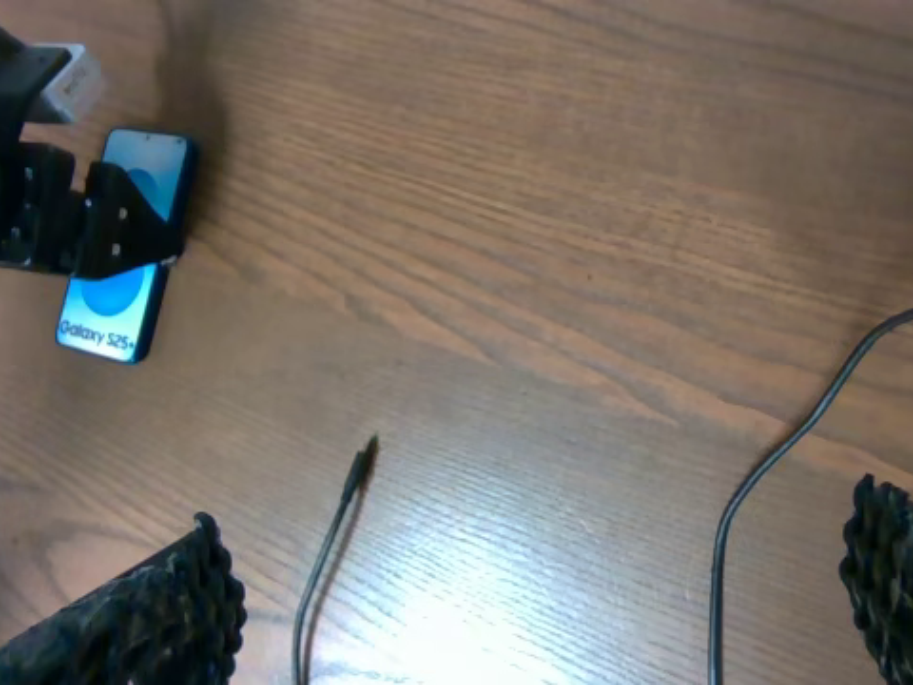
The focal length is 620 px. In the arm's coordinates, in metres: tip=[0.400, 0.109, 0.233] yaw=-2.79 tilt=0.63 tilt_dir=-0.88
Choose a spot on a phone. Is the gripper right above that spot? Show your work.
Phone: pixel (111, 307)
Spot straight below the gripper: (628, 477)
Offset right in the picture ~ -0.335 m
Offset up in the picture ~ 0.102 m
Picture right, in the arm's axes = (cos(yaw), sin(yaw)) = (cos(-2.79), sin(-2.79)) = (-0.939, -0.344)
Picture up, in the arm's axes = (-sin(yaw), cos(yaw)) = (0.344, -0.939)
Move = offset right * picture right + offset up * picture up = -0.335 * (-0.939, -0.344) + 0.102 * (0.344, -0.939) = (0.350, 0.019) m
Goal = tip + move = (0.400, 0.109) + (0.350, 0.019) = (0.750, 0.128) m
Length of the move = sqrt(0.350**2 + 0.019**2) = 0.351 m
Lined up (within 0.02 m)? 0.351 >= 0.02, so no
